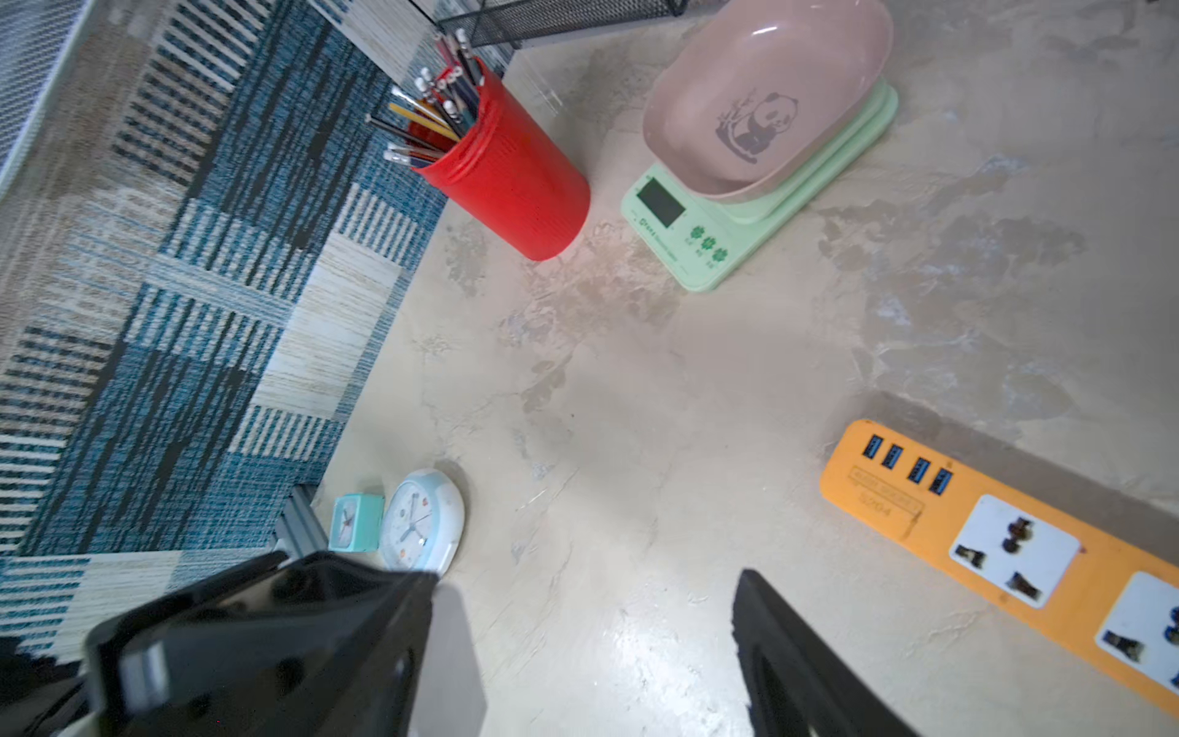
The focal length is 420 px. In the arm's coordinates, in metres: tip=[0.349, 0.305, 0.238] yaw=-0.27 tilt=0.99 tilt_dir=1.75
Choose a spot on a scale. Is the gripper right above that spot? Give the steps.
Scale: at (702, 236)
Spot straight below the gripper: (773, 568)
Error right in the picture ≈ -0.015 m
Error up in the picture ≈ 0.229 m
Picture right, in the arm's axes = (cos(yaw), sin(yaw)) = (cos(-0.27), sin(-0.27)) = (0.964, -0.267)
Picture up, in the arm's axes = (-sin(yaw), cos(yaw)) = (0.267, 0.964)
Move = error right · picture right + error up · picture up = -0.015 · (0.964, -0.267) + 0.229 · (0.267, 0.964) = (0.047, 0.225) m
New position = tip + move = (0.349, 0.305) + (0.047, 0.225) = (0.396, 0.530) m
Length of the move = √(0.047² + 0.225²) = 0.230 m
Lined up (within 0.02 m)? 0.230 ≥ 0.02, so no
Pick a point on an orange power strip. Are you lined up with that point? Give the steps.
Orange power strip: at (1074, 581)
Spot straight below the gripper: (773, 568)
Error right in the picture ≈ 0.128 m
Error up in the picture ≈ 0.000 m
Picture right, in the arm's axes = (cos(yaw), sin(yaw)) = (cos(-0.27), sin(-0.27)) = (0.964, -0.267)
Picture up, in the arm's axes = (-sin(yaw), cos(yaw)) = (0.267, 0.964)
Move = error right · picture right + error up · picture up = 0.128 · (0.964, -0.267) + 0.000 · (0.267, 0.964) = (0.123, -0.034) m
New position = tip + move = (0.349, 0.305) + (0.123, -0.034) = (0.472, 0.271) m
Length of the move = √(0.123² + (-0.034)²) = 0.128 m
Lined up (within 0.02 m)? 0.128 ≥ 0.02, so no
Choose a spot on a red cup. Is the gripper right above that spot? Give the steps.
Red cup: at (505, 172)
Spot straight below the gripper: (773, 568)
Error right in the picture ≈ -0.155 m
Error up in the picture ≈ 0.294 m
Picture right, in the arm's axes = (cos(yaw), sin(yaw)) = (cos(-0.27), sin(-0.27)) = (0.964, -0.267)
Picture up, in the arm's axes = (-sin(yaw), cos(yaw)) = (0.267, 0.964)
Move = error right · picture right + error up · picture up = -0.155 · (0.964, -0.267) + 0.294 · (0.267, 0.964) = (-0.071, 0.325) m
New position = tip + move = (0.349, 0.305) + (-0.071, 0.325) = (0.278, 0.630) m
Length of the move = √((-0.071)² + 0.325²) = 0.333 m
Lined up (within 0.02 m)? 0.333 ≥ 0.02, so no
